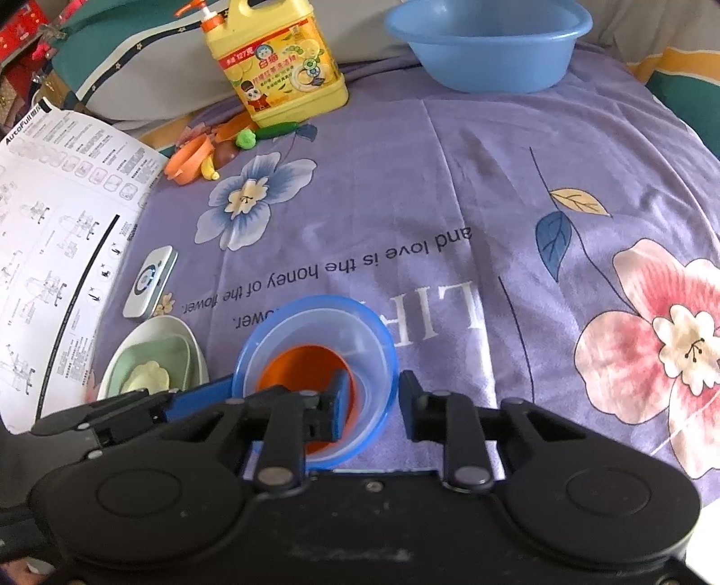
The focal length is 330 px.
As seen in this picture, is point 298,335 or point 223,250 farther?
point 223,250

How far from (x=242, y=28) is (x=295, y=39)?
7.5 cm

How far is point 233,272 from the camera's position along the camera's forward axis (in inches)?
12.27

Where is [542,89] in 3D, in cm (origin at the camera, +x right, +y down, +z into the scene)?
(20.9, -25.6, 31.2)

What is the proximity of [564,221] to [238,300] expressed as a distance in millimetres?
282

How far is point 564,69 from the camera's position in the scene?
0.29 m

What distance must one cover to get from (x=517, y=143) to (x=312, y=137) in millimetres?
257

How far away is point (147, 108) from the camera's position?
0.48m

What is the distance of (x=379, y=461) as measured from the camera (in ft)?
0.61

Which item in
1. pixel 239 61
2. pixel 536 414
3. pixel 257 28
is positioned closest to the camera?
pixel 536 414

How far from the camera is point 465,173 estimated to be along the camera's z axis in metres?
0.28

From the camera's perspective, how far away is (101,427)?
12.0 centimetres

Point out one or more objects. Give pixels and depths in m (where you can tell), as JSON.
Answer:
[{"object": "blue bowl", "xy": [315, 306], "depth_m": 0.177}, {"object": "printed sheet", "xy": [54, 234]}]

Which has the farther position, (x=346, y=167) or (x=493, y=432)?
(x=346, y=167)

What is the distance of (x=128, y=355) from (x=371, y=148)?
0.35m

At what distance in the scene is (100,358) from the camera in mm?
341

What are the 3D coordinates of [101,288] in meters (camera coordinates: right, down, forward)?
(-0.447, -0.017, 0.421)

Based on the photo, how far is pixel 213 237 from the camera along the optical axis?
0.36 meters
